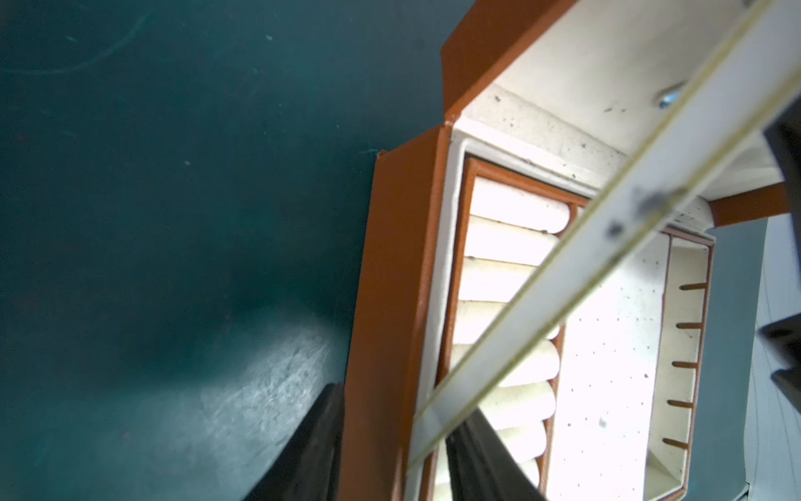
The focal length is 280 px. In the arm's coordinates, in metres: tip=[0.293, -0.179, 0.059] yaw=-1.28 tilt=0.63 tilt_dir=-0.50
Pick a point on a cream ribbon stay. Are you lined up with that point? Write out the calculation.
Cream ribbon stay: pixel (563, 278)
Spot straight below the gripper: (396, 401)
Offset right in the picture ~ 0.012 m
Offset up in the picture ~ 0.046 m
Picture right, in the arm's axes = (cos(yaw), sin(yaw)) = (cos(-1.28), sin(-1.28)) = (0.287, -0.958)
Picture up, in the arm's axes = (-sin(yaw), cos(yaw)) = (0.958, 0.287)
Move = offset right * picture right + offset up * picture up = 0.012 * (0.287, -0.958) + 0.046 * (0.958, 0.287) = (0.048, 0.002) m
Goal = tip + move = (0.293, -0.179) + (0.048, 0.002) = (0.341, -0.177) m
Distance to move = sqrt(0.048**2 + 0.002**2) = 0.048 m
Lined up (within 0.02 m)? 0.048 >= 0.02, so no
